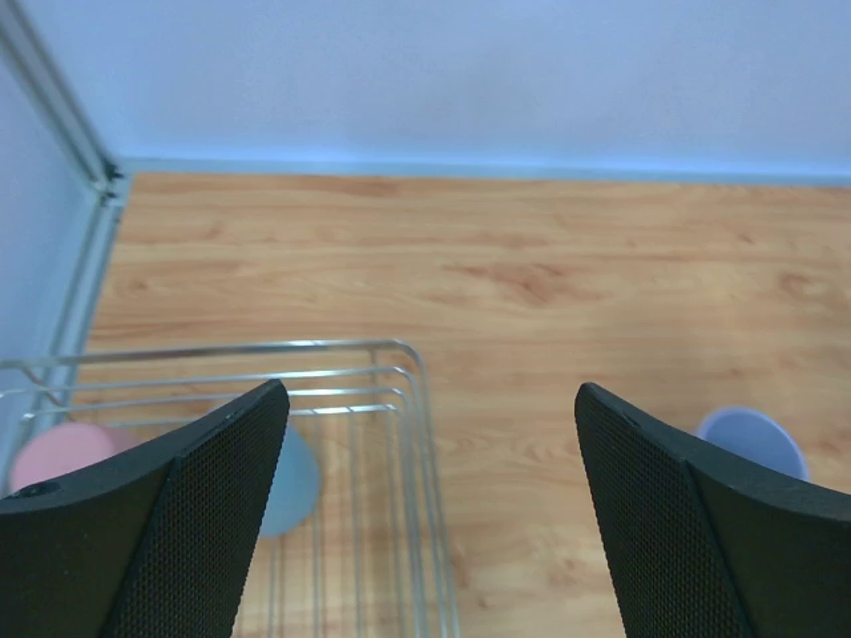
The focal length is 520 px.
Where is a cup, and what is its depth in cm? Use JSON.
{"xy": [746, 432], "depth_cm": 39.3}
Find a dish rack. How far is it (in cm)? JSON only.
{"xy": [364, 568], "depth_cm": 39.9}
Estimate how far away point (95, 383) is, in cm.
44.8
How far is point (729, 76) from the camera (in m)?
0.557
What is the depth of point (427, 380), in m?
0.483
